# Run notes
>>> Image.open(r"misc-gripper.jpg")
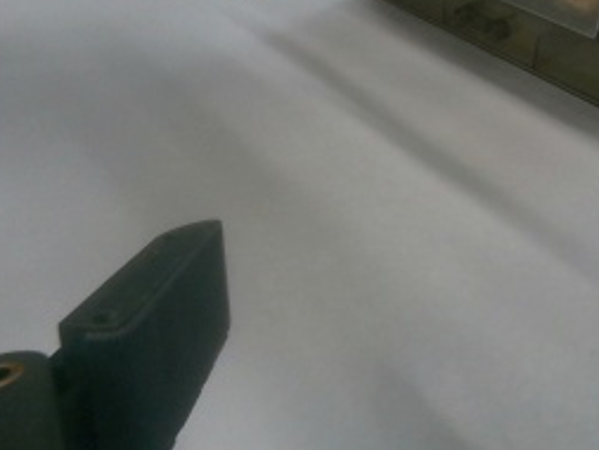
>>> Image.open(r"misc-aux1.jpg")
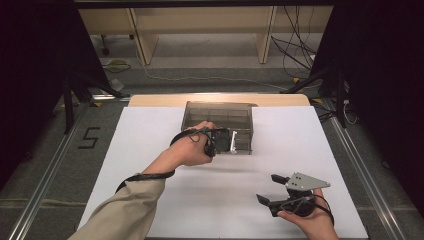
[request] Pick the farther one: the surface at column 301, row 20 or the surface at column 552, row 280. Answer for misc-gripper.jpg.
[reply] The surface at column 301, row 20.
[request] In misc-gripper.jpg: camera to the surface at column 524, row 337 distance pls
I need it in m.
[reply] 0.171m.
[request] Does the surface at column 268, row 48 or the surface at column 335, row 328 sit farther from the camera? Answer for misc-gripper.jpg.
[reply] The surface at column 268, row 48.
